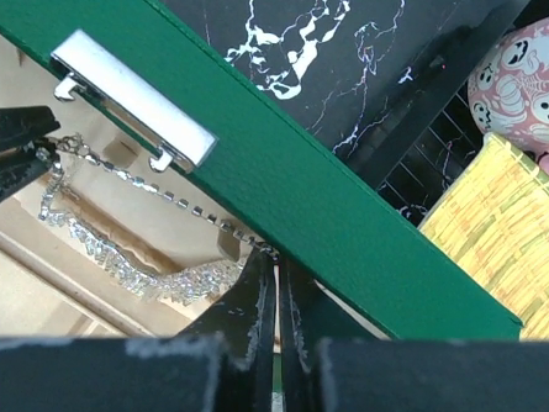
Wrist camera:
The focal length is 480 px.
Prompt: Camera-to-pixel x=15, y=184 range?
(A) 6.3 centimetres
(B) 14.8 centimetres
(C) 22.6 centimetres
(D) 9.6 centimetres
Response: (D)

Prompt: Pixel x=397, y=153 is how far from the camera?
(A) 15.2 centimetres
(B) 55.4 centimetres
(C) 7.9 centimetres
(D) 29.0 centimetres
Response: (D)

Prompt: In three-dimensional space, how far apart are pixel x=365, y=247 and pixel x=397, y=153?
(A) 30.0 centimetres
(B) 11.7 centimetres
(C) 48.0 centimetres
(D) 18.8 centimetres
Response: (D)

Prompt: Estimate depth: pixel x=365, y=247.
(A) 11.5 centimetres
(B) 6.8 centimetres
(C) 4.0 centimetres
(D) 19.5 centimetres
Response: (A)

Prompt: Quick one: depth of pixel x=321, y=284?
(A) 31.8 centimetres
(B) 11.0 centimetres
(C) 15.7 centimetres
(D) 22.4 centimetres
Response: (B)

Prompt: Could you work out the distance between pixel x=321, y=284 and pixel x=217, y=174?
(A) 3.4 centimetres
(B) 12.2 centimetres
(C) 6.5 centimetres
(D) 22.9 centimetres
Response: (A)

